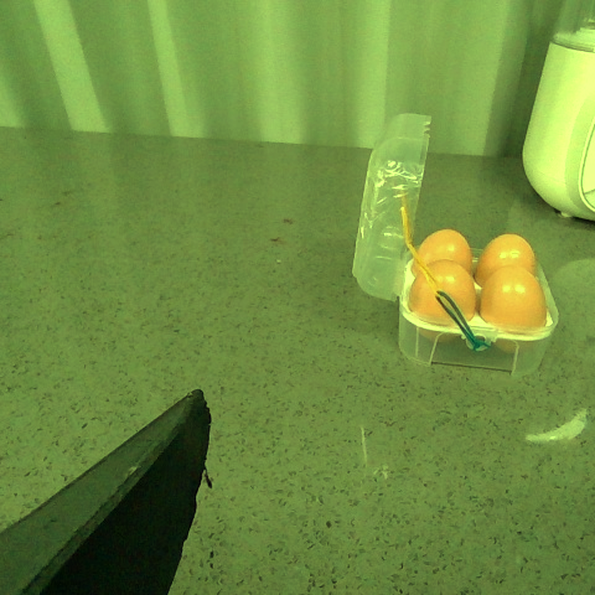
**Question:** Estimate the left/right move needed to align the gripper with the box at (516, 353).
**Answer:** Right 0.086 meters.

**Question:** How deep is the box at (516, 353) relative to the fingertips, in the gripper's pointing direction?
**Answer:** About 0.177 meters.

